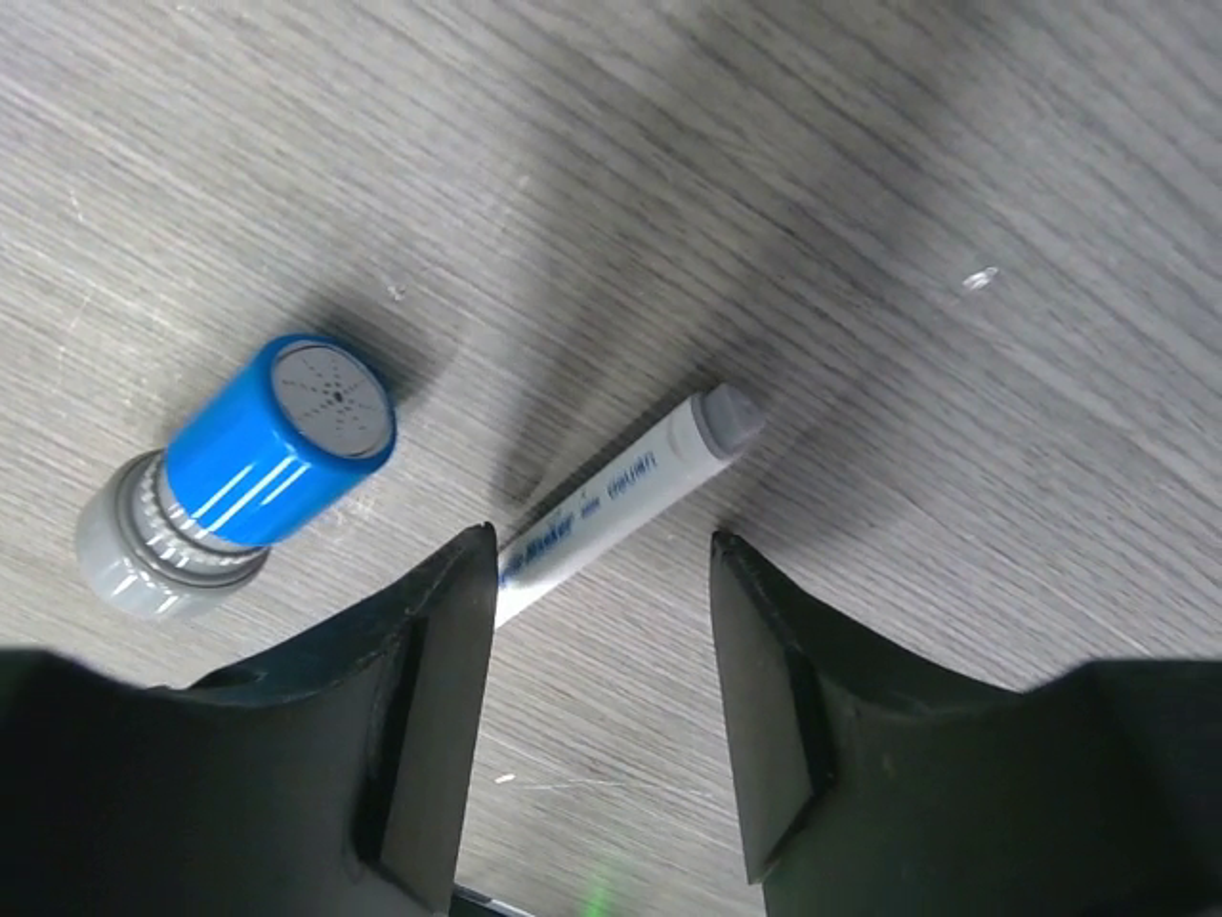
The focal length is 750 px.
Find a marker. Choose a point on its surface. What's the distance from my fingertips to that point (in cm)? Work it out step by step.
Where the fingertips would meet: at (599, 548), depth: about 14.9 cm
Marker: at (697, 440), depth: about 12.1 cm
Forward = object depth - fingertip depth = 12.1 - 14.9 = -2.8 cm
Right of the fingertips: about 1.6 cm
Down from the fingertips: about -2.1 cm
Distance = sqrt(forward^2 + right^2 + down^2) = sqrt((-2.8)^2 + 1.6^2 + (-2.1)^2) = 3.8 cm
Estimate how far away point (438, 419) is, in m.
0.14
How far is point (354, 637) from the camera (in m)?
0.09
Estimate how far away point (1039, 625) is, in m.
0.15
